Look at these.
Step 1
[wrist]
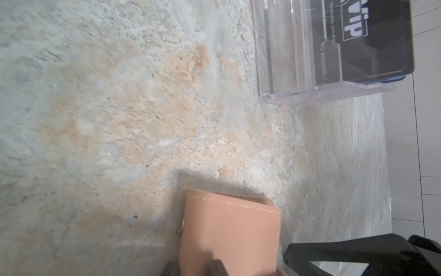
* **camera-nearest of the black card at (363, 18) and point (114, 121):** point (114, 121)
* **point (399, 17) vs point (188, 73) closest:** point (188, 73)
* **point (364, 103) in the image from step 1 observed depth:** 38.0 cm
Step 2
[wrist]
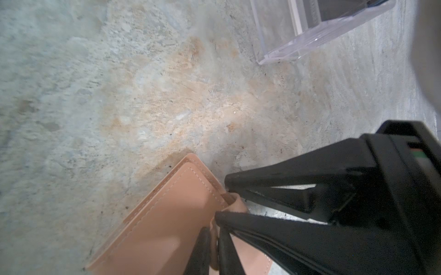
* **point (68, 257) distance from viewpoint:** 8.1 cm
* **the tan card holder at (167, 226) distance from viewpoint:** 10.0 cm
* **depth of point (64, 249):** 8.0 cm
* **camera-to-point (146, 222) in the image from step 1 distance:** 8.3 cm
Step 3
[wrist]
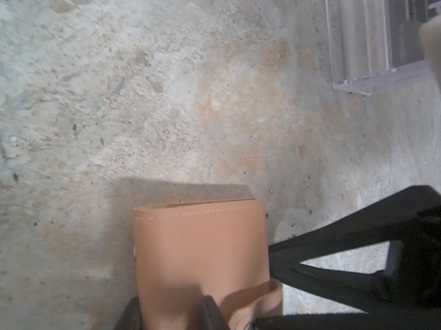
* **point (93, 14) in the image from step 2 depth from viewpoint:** 8.8 cm
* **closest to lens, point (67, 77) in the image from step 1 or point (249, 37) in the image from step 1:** point (67, 77) in the image from step 1
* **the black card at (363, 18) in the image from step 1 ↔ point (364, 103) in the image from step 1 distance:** 26.0 cm
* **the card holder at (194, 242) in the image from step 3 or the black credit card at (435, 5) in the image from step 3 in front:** the card holder
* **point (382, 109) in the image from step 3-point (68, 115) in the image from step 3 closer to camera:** point (68, 115) in the image from step 3
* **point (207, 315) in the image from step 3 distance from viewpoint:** 7.9 cm
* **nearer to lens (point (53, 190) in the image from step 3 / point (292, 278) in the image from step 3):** point (53, 190) in the image from step 3
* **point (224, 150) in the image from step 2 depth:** 12.2 cm
